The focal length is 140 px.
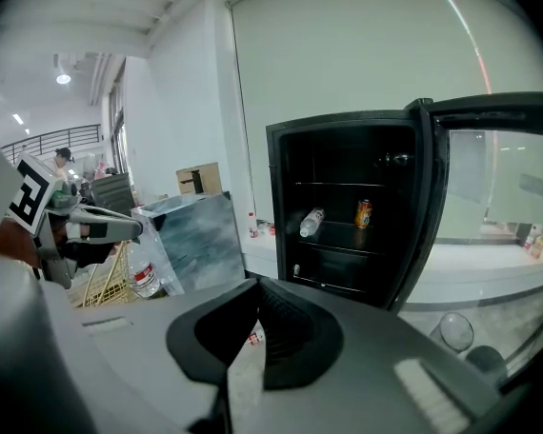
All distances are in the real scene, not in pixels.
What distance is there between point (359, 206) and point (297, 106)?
67.3cm

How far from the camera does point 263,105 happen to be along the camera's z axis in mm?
802

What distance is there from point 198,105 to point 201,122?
13.8cm

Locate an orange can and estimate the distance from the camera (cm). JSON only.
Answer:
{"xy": [363, 214], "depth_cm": 52.1}

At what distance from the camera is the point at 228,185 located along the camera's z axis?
35.96 inches

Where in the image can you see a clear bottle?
(311,221)

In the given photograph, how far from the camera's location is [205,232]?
75.9cm

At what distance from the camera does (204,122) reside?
0.81 metres

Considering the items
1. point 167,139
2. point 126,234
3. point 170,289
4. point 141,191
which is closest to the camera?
point 126,234

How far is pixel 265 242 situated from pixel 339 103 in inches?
39.32

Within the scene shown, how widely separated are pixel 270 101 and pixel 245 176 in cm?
54.9

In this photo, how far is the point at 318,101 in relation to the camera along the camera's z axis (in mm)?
664

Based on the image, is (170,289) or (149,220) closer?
(149,220)

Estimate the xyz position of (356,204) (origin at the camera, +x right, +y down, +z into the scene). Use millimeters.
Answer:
(348, -49, 546)

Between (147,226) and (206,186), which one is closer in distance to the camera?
(147,226)

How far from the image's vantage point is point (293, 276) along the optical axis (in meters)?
0.55

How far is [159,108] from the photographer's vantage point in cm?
95.7

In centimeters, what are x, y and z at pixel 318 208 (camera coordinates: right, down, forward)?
(20.6, -3.4, 61.8)

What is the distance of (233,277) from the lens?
102.0 cm
